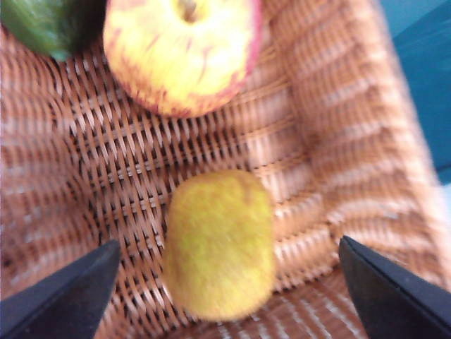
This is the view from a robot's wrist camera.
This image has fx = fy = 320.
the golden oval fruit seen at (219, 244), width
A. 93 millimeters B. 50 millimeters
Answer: B
